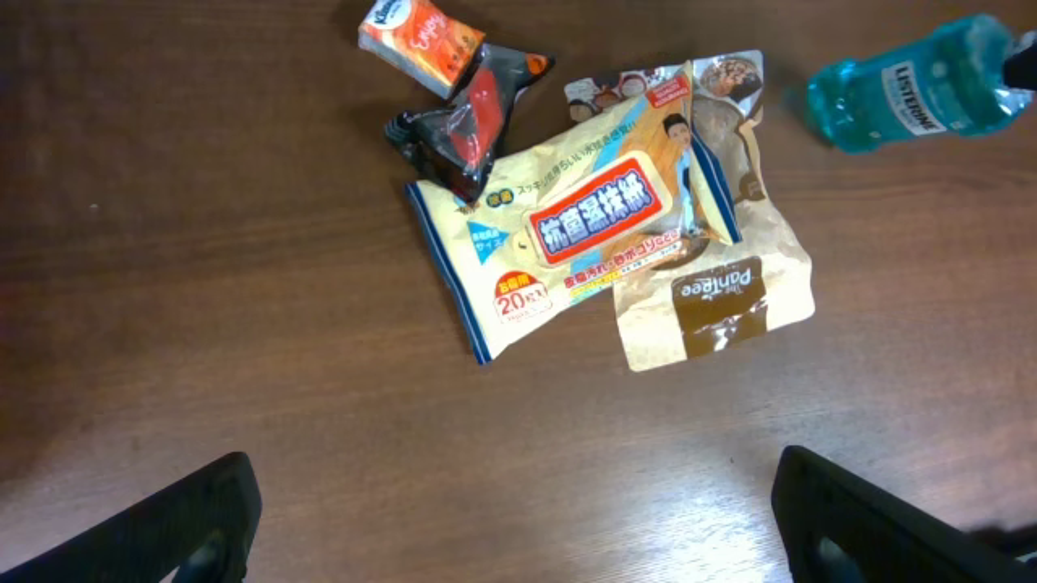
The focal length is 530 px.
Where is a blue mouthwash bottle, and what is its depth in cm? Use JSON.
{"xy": [951, 83], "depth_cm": 33.2}
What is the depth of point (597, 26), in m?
0.422
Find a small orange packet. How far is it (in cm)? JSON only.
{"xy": [426, 42], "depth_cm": 35.9}
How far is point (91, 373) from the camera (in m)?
0.331
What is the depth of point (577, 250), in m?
0.354
